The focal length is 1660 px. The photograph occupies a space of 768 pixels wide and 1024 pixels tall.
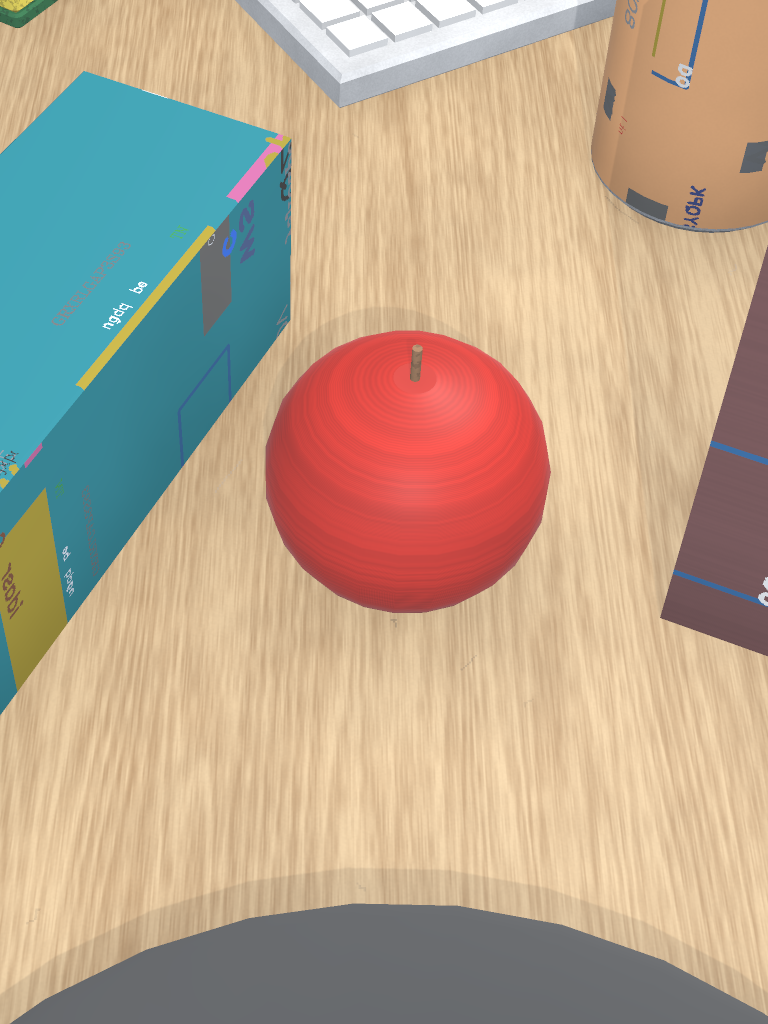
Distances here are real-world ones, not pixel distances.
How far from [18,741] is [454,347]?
147 mm

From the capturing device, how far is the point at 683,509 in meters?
0.475

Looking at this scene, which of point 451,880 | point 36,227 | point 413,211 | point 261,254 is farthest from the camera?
point 413,211

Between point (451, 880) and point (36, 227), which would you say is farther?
point (36, 227)

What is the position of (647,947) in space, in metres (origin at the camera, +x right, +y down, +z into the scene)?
(0.061, 0.101, 0.387)

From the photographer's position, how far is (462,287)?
0.532 m

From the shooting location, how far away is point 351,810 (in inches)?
16.00

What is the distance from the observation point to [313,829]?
403 millimetres

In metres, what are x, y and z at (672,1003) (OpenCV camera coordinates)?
(0.063, 0.107, 0.361)

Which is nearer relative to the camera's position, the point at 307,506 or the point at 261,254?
the point at 307,506

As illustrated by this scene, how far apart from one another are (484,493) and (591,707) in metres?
0.068

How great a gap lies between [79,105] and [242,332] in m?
0.078

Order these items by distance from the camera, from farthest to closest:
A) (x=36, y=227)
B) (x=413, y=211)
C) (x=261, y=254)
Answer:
(x=413, y=211)
(x=261, y=254)
(x=36, y=227)

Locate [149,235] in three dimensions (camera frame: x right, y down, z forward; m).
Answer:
(-0.061, -0.072, 0.434)

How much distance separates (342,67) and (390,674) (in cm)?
24.9

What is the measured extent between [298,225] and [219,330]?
0.095 meters

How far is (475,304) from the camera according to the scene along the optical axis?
527 millimetres

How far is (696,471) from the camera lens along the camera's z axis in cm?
48.5

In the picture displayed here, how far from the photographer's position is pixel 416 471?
39.7cm

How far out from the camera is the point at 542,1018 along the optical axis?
36.0 centimetres

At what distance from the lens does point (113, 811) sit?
0.403 m

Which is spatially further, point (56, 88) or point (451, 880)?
point (56, 88)

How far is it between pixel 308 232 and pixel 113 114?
0.316 feet
